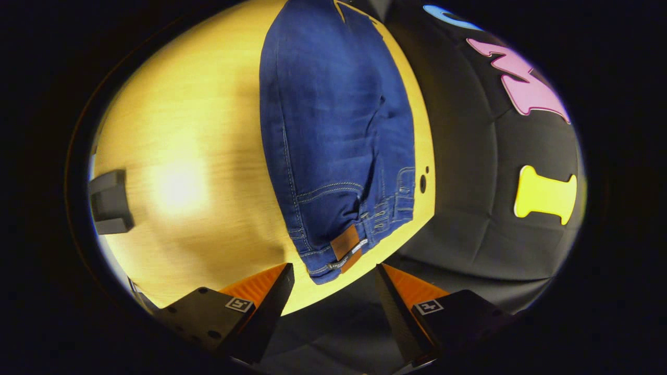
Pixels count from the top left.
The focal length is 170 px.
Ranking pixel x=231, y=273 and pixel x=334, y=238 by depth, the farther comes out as pixel x=334, y=238.
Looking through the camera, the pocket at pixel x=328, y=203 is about 6.8 in away.
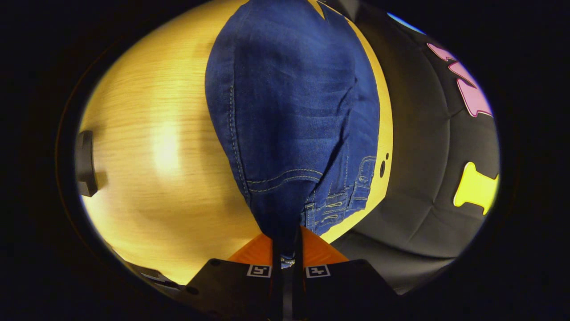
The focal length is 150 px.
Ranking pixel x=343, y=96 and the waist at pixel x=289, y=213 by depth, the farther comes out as pixel x=343, y=96.
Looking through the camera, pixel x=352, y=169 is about 7.5 in away.
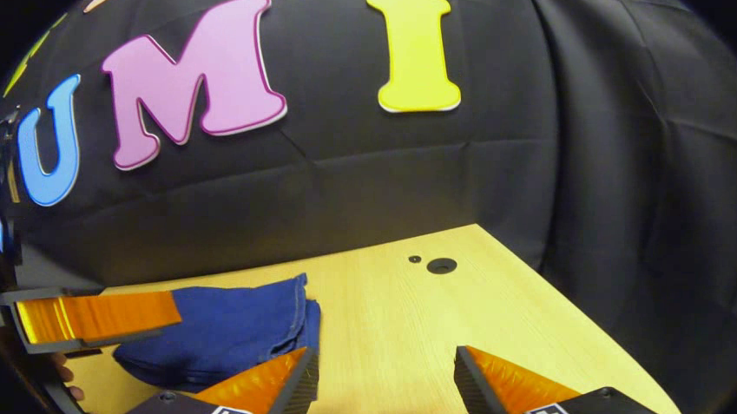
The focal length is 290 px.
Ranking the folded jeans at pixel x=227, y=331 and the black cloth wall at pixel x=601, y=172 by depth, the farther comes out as the black cloth wall.
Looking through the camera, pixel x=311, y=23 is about 14.4 in away.
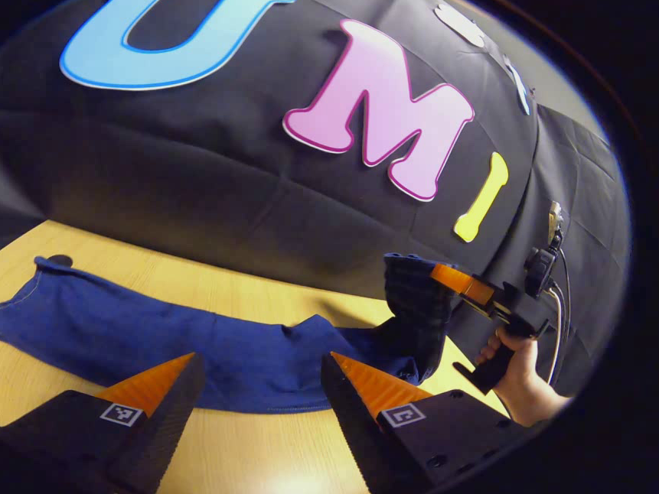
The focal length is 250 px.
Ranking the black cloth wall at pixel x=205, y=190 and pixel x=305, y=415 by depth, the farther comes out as the black cloth wall at pixel x=205, y=190.
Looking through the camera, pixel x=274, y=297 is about 17.9 in away.
